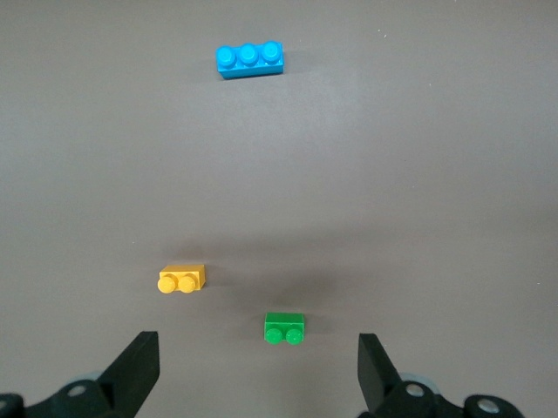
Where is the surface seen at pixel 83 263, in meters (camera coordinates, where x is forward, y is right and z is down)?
(0.562, -0.332, 0.085)

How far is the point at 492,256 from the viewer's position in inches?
22.01

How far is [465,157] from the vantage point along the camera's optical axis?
0.536 meters

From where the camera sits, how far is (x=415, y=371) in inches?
23.19

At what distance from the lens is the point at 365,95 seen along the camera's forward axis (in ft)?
1.714

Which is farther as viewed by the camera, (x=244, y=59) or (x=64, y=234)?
(x=64, y=234)

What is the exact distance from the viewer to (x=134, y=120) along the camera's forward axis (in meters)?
0.528

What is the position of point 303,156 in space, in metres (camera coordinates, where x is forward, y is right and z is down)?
(0.536, 0.035, -0.090)

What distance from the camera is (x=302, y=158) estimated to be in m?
0.537

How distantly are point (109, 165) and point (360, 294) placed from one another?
18.20 inches

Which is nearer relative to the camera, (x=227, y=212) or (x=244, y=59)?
(x=244, y=59)

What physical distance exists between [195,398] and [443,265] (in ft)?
1.606

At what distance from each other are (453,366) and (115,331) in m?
0.593

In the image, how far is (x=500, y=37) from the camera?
1.674 ft

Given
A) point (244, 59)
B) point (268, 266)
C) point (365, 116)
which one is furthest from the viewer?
point (268, 266)

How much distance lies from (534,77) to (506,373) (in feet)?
1.634

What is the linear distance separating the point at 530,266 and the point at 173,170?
0.612 m

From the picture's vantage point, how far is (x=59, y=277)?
565mm

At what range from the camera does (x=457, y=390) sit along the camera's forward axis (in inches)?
23.41

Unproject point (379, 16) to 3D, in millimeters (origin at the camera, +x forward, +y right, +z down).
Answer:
(506, 148, -297)

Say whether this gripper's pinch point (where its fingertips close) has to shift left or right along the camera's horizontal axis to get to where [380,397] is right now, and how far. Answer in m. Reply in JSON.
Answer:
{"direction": "right", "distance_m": 0.046}

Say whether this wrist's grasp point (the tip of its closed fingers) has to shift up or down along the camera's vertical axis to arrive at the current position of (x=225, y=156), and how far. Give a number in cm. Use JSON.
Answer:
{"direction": "up", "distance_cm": 15.2}

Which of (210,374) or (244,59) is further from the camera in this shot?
(210,374)

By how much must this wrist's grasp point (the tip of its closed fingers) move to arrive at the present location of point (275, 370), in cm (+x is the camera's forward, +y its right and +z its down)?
(42.5, -0.1, 21.4)

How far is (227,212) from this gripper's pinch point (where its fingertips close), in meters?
0.398

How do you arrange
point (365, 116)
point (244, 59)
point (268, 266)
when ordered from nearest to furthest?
point (244, 59), point (365, 116), point (268, 266)

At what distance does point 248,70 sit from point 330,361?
0.496 metres
